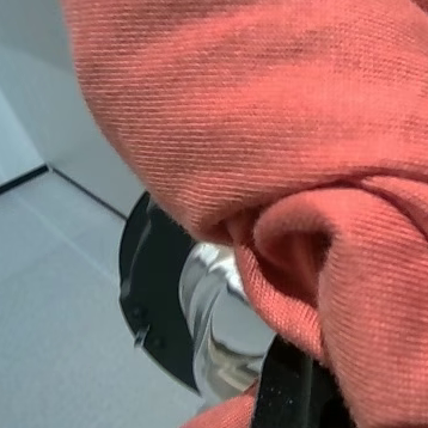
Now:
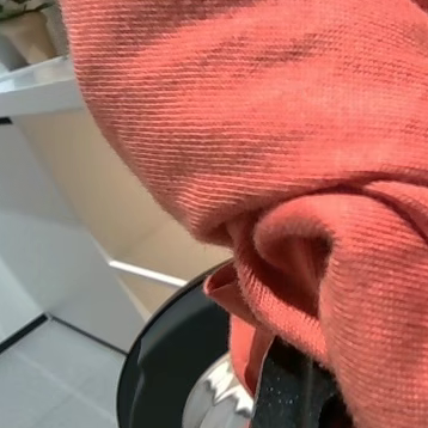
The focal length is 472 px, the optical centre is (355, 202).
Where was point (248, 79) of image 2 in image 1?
moved
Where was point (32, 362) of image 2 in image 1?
[31, 208]
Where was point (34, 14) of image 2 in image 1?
out of view
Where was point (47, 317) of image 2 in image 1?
[48, 168]
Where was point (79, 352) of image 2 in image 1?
[77, 206]
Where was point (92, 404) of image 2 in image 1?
[86, 256]
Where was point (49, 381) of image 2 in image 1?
[47, 228]
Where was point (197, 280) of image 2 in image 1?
hidden
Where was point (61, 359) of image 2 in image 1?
[59, 210]
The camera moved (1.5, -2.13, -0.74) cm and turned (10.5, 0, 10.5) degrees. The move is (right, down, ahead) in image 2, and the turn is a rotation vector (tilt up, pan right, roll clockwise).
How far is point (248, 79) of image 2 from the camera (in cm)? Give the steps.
In image 1: it moved, so can't triangulate
Depth by eye ≈ 6.8 cm
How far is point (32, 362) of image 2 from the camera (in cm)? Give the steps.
In image 1: (31, 208)
Lens distortion: too large to triangulate
Depth by eye ≈ 120.7 cm
